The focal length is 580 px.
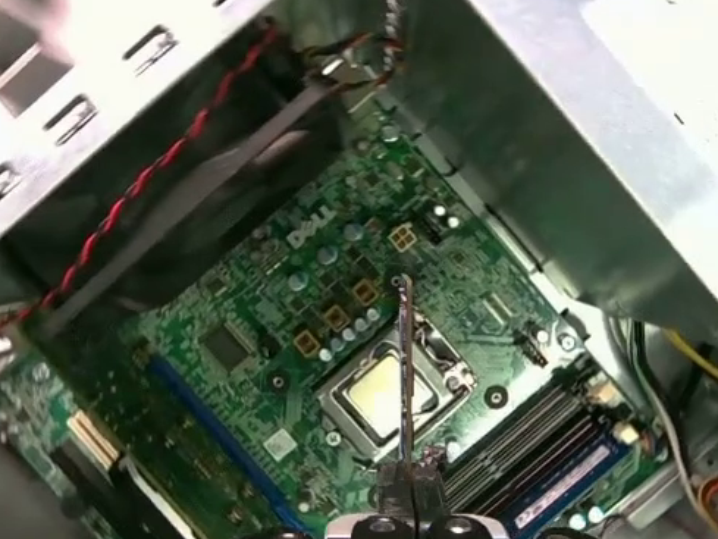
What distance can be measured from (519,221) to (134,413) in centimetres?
18.1

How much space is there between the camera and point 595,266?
20.5cm

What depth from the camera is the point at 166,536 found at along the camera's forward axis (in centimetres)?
21.8

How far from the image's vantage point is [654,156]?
136 millimetres

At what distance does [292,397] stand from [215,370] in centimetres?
4.0

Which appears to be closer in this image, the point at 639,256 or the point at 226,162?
the point at 226,162

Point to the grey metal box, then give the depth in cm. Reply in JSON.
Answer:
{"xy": [610, 119], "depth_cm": 13.6}

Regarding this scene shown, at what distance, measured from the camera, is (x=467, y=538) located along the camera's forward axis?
10.9cm

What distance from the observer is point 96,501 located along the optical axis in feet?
0.928

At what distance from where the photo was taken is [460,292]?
0.923ft

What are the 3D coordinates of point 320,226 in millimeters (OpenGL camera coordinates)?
(-18, 21, -281)

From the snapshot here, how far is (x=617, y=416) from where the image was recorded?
267 millimetres

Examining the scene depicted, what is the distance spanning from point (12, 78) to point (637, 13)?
24.7 centimetres

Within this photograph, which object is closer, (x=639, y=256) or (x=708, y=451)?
(x=639, y=256)

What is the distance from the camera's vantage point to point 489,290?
0.922 feet

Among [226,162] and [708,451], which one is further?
[708,451]

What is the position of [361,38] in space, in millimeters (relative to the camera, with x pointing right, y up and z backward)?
(1, 76, -190)
